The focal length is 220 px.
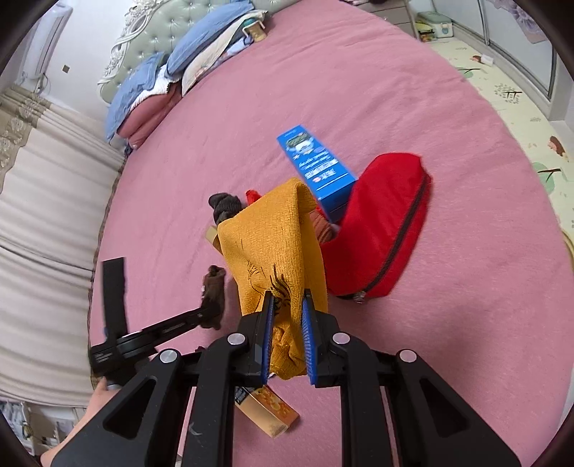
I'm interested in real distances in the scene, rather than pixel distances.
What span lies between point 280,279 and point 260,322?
30 millimetres

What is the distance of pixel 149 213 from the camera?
66.0cm

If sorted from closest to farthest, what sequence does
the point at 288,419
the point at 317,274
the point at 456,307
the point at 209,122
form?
the point at 317,274, the point at 456,307, the point at 288,419, the point at 209,122

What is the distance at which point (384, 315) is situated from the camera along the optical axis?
0.711 ft

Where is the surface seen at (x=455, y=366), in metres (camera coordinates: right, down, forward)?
(0.178, 0.131, 0.152)

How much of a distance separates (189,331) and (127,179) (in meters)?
1.295

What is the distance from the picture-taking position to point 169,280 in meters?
0.461

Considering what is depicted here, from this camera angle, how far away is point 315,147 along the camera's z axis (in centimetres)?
27.0

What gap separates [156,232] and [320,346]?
2.091ft

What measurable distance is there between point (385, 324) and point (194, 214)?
43.9cm

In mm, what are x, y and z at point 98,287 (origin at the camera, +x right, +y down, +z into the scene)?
(-1078, 264, 907)

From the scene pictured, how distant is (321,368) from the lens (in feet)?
0.218

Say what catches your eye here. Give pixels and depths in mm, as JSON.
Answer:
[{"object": "golden box", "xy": [269, 413], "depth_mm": 209}, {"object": "red zipped pouch", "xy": [384, 230], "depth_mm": 204}, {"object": "mustard-yellow knitted cloth", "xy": [273, 244], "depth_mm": 118}]

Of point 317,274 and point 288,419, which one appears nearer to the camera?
point 317,274

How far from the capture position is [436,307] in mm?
187

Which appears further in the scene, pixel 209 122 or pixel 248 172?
pixel 209 122

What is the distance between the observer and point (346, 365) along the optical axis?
66 mm

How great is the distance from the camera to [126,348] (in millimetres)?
136
